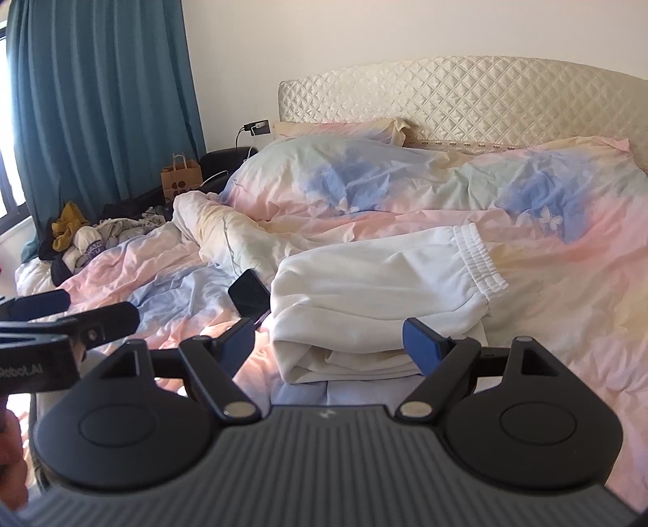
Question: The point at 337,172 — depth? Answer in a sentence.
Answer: The photo places the point at 337,172 at a depth of 0.795 metres.

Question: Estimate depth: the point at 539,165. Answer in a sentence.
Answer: The point at 539,165 appears at a camera distance of 0.638 metres.

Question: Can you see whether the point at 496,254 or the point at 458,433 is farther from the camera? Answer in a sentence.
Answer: In this photo, of the point at 496,254 and the point at 458,433, the more distant one is the point at 496,254.

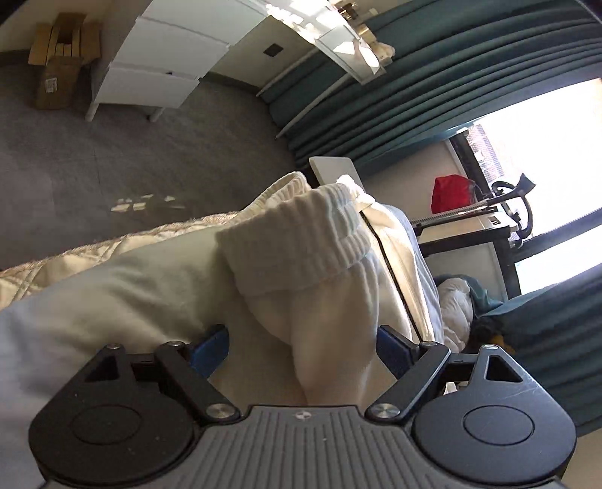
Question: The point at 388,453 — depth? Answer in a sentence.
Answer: The photo places the point at 388,453 at a depth of 0.045 metres.

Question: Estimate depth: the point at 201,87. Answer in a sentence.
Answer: The point at 201,87 appears at a camera distance of 1.184 metres.

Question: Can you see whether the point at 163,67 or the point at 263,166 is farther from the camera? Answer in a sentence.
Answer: In this photo, of the point at 163,67 and the point at 263,166, the more distant one is the point at 263,166.

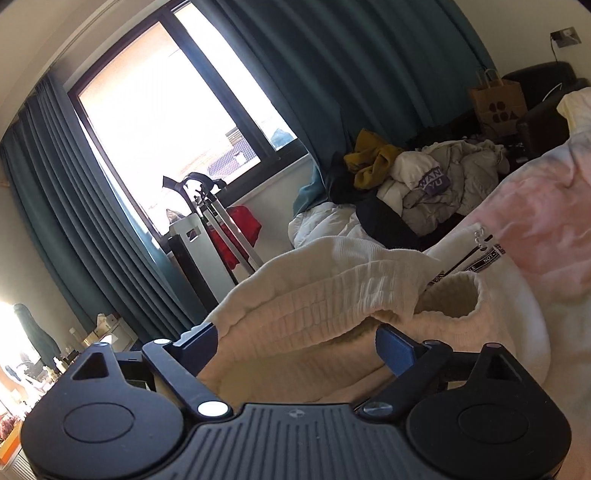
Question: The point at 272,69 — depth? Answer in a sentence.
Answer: The photo places the point at 272,69 at a depth of 1.166 metres.

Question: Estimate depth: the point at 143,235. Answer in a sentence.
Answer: The point at 143,235 appears at a camera distance of 1.406 metres.

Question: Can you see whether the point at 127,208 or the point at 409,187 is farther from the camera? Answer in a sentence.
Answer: In this photo, of the point at 127,208 and the point at 409,187, the more distant one is the point at 127,208.

